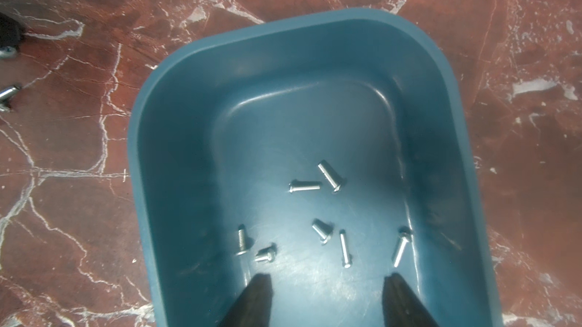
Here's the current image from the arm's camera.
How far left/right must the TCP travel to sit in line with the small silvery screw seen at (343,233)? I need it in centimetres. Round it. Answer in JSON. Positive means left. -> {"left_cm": -1}
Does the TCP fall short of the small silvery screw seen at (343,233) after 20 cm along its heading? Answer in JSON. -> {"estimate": false}
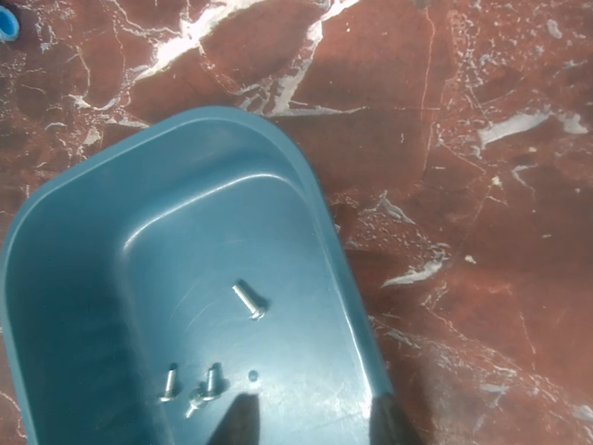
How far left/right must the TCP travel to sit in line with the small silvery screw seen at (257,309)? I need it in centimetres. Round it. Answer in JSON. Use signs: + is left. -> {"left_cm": 3}
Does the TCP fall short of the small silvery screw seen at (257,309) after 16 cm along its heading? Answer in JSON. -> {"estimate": false}
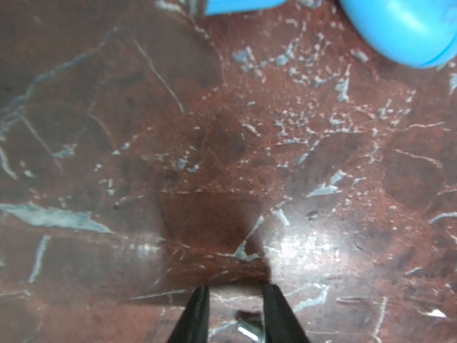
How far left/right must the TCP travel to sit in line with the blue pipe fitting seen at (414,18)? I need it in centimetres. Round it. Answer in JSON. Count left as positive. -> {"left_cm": -5}
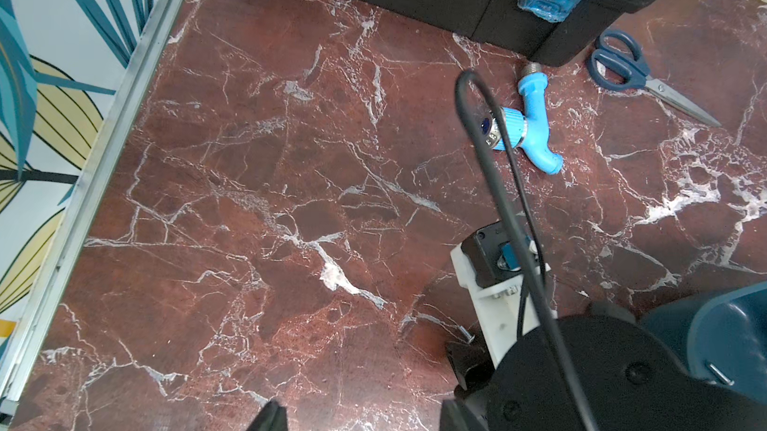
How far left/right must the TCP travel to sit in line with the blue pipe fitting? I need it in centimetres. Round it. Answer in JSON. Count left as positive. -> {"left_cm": -16}
